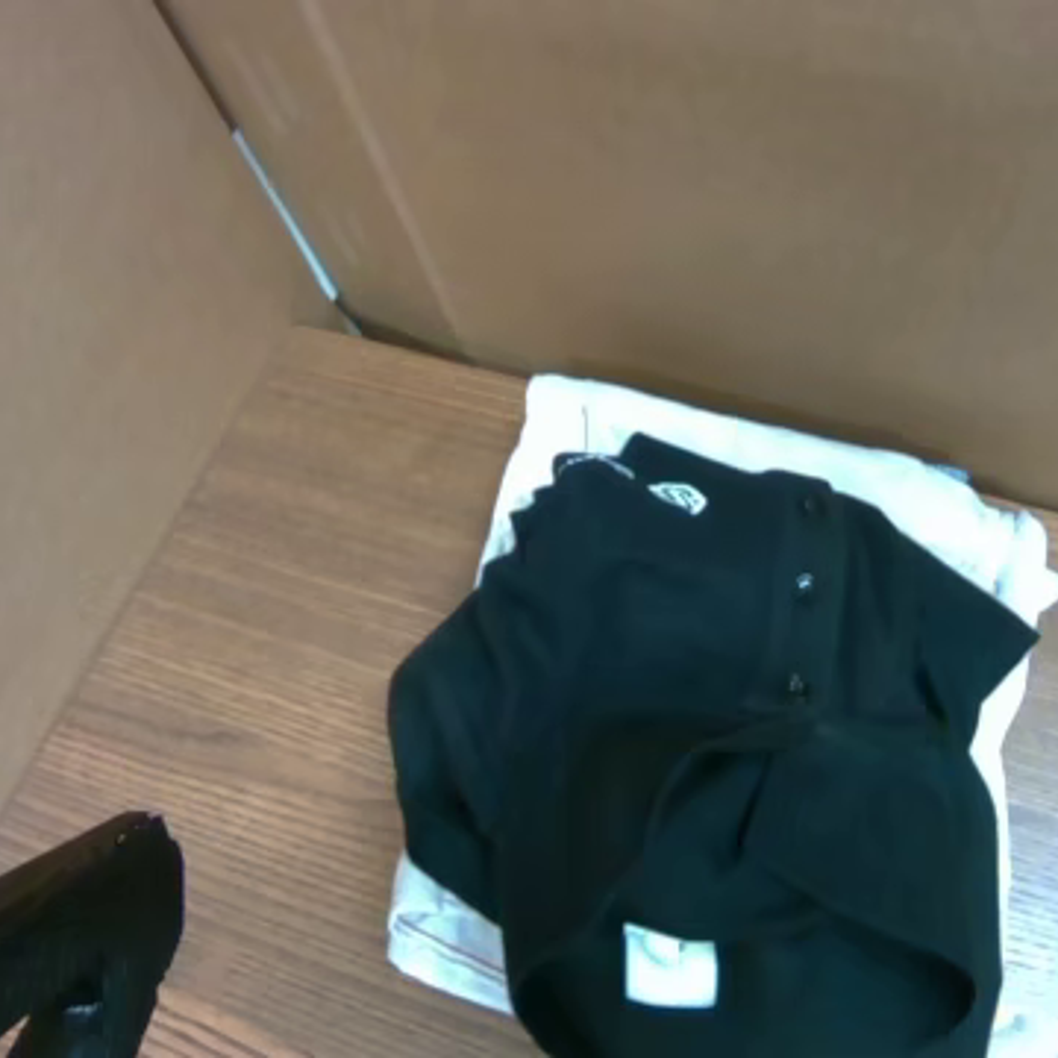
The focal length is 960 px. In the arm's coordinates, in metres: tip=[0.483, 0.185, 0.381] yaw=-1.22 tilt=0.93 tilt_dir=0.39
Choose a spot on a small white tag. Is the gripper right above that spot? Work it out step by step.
Small white tag: pixel (665, 965)
Spot straight below the gripper: (680, 974)
Gap right in the image ≈ -0.005 m
Gap up in the image ≈ 0.003 m
Image right, in the arm's axes = (cos(yaw), sin(yaw)) = (cos(-1.22), sin(-1.22)) = (0.344, -0.939)
Image up, in the arm's axes = (-sin(yaw), cos(yaw)) = (0.939, 0.344)
Move = gap right × image right + gap up × image up = -0.005 × (0.344, -0.939) + 0.003 × (0.939, 0.344) = (0.001, 0.006) m
New position = tip + move = (0.483, 0.185) + (0.001, 0.006) = (0.484, 0.191) m
Distance to move = √(0.001² + 0.006²) = 0.006 m
Lined up (within 0.02 m)? 0.006 < 0.02, so yes
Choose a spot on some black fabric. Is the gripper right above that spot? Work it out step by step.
Black fabric: pixel (686, 703)
Spot straight below the gripper: (680, 974)
Gap right in the image ≈ 0.003 m
Gap up in the image ≈ 0.089 m
Image right, in the arm's axes = (cos(yaw), sin(yaw)) = (cos(-1.22), sin(-1.22)) = (0.344, -0.939)
Image up, in the arm's axes = (-sin(yaw), cos(yaw)) = (0.939, 0.344)
Move = gap right × image right + gap up × image up = 0.003 × (0.344, -0.939) + 0.089 × (0.939, 0.344) = (0.085, 0.028) m
New position = tip + move = (0.483, 0.185) + (0.085, 0.028) = (0.568, 0.213) m
Distance to move = √(0.085² + 0.028²) = 0.089 m
Lined up (within 0.02 m)? 0.089 ≥ 0.02, so no
